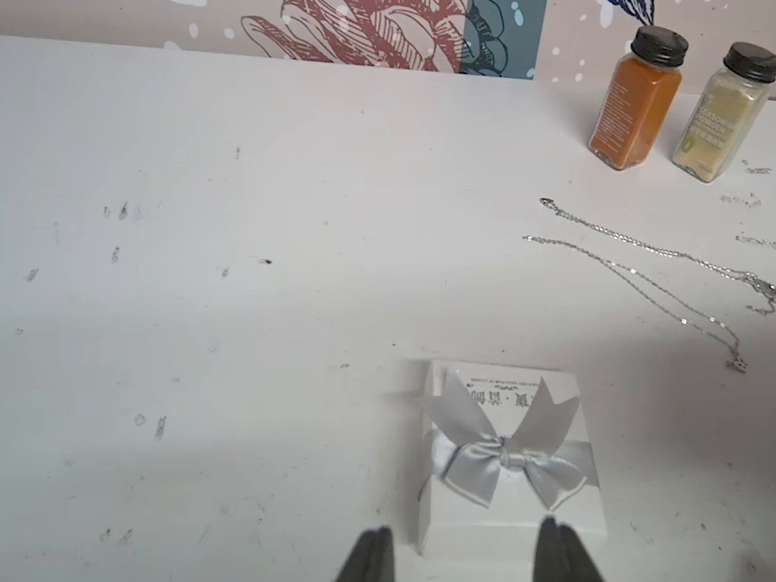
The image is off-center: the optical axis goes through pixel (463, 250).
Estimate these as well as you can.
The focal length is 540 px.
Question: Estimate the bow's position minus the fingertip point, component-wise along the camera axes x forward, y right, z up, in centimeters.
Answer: [13.0, 3.2, -3.1]

